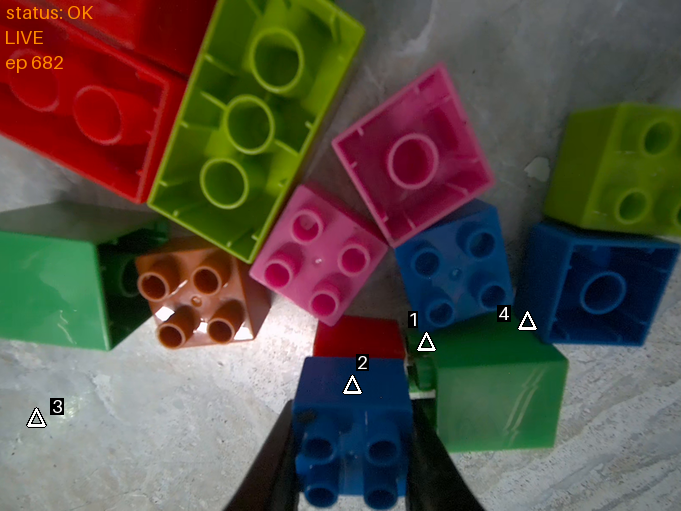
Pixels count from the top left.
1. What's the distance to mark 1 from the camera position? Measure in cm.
9.6 centimeters
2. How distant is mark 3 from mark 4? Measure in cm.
21.3 centimeters
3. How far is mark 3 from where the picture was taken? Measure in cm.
13.5 centimeters
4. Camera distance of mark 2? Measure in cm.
8.2 centimeters
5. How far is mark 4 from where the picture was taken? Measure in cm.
9.9 centimeters
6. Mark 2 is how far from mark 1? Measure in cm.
3.0 centimeters
